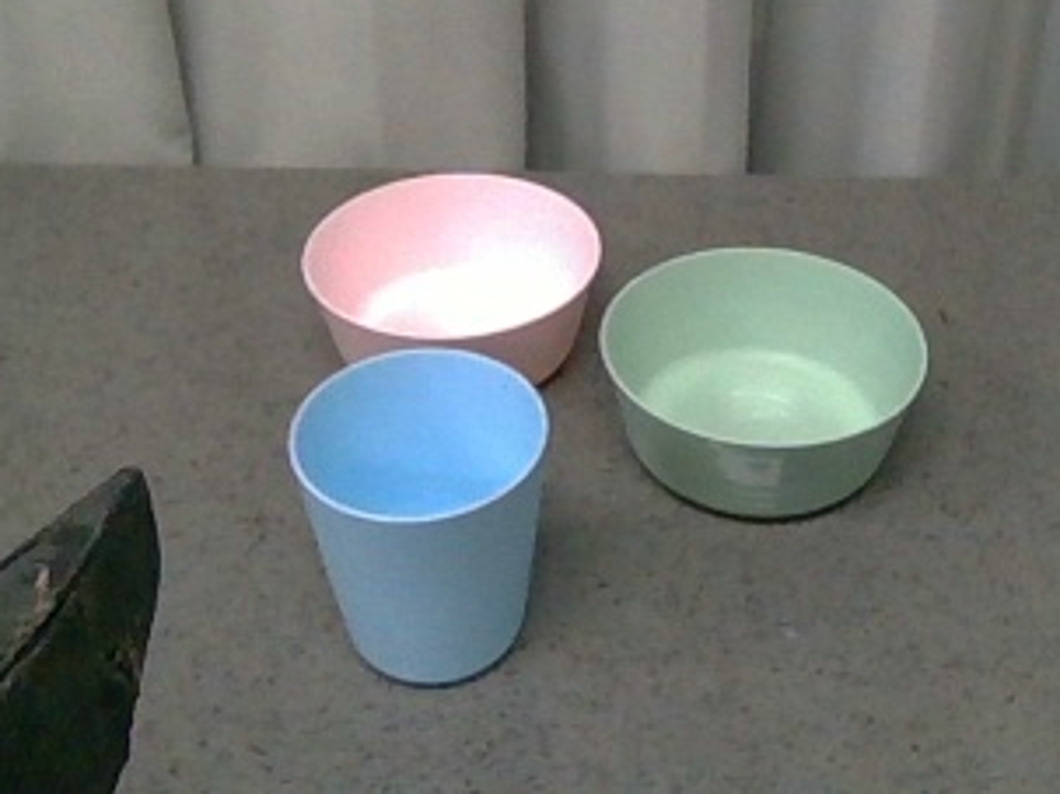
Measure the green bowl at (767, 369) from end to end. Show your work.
Physical size ≈ 11.4 cm
Opposite edges: (613, 383), (921, 383)
Apparent size = 921 - 613 = 308 px
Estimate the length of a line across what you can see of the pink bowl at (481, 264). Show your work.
Physical size ≈ 11.8 cm
Opposite edges: (302, 257), (588, 284)
Apparent size = √((588 - 302)² + (284 - 257)²) = 287 px
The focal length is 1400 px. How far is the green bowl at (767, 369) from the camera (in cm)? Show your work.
Distance = focal length · physical size / apparent size = 1400 · 11.4 / 308 = 51.8 cm
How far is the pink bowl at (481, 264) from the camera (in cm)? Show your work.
Distance = focal length · physical size / apparent size = 1400 · 11.8 / 287 = 57.6 cm
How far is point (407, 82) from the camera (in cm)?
68.7
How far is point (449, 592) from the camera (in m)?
0.400
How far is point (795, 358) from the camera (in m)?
0.560
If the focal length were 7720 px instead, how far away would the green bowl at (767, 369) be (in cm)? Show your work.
Distance = focal length · physical size / apparent size = 7720 · 11.4 / 308 = 285.7 cm
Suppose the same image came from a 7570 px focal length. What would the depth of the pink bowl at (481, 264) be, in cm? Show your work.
Distance = focal length · physical size / apparent size = 7570 · 11.8 / 287 = 311.2 cm
